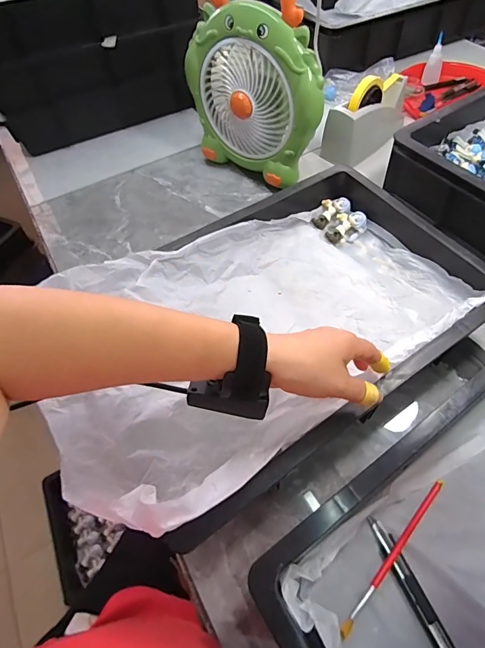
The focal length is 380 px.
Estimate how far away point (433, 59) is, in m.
0.890
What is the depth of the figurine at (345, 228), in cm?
58.2
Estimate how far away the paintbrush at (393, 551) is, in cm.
35.7
